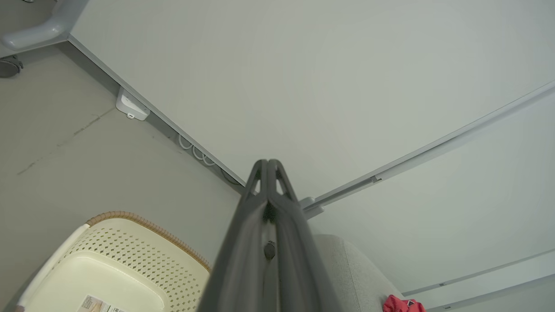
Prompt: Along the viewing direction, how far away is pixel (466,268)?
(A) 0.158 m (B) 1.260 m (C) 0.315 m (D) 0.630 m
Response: (B)

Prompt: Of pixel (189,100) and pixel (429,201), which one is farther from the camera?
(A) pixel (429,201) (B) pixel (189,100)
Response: (A)

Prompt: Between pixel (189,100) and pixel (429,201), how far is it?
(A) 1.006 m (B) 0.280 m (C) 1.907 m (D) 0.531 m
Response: (A)

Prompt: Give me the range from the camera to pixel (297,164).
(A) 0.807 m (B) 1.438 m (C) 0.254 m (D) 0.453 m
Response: (A)

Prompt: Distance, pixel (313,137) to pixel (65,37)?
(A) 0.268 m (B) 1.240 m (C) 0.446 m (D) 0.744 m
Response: (D)

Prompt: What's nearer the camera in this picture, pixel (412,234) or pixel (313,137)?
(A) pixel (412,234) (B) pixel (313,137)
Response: (B)

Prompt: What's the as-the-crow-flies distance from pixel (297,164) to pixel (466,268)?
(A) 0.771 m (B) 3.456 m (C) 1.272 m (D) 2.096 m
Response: (C)

